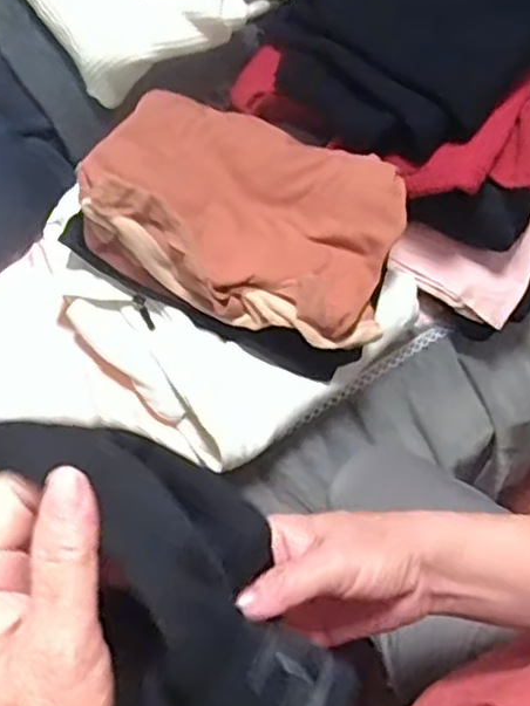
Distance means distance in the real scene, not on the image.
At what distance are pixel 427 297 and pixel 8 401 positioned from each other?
16.79 inches

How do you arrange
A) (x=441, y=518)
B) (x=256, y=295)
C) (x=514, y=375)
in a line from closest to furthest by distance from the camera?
(x=441, y=518) < (x=256, y=295) < (x=514, y=375)

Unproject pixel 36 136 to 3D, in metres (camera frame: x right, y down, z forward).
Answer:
(-0.247, -0.235, 0.816)

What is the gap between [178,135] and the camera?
71.6 cm

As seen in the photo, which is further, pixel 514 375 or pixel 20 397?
pixel 514 375

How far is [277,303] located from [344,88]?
0.793 feet

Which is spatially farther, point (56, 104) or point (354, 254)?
point (56, 104)

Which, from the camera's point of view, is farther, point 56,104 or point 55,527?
point 56,104

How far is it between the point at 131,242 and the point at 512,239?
14.85 inches

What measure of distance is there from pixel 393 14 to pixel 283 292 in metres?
0.318

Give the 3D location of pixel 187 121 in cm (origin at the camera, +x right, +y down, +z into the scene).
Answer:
(-7.4, -22.0, 71.9)

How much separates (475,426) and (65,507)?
65.1 centimetres

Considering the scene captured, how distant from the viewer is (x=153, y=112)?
2.334ft

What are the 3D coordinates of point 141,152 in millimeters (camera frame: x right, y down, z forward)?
(-112, -181, 686)

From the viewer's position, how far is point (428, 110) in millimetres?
697

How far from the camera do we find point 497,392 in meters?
0.865

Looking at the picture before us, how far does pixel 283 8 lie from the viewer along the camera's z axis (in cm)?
77.7

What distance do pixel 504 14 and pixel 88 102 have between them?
1.445 feet

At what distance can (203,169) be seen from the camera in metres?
0.721

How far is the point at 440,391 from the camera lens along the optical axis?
0.832m

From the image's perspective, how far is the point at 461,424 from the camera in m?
0.840

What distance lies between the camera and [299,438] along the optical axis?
769 mm

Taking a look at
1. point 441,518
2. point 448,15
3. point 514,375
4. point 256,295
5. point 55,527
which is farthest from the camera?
point 514,375
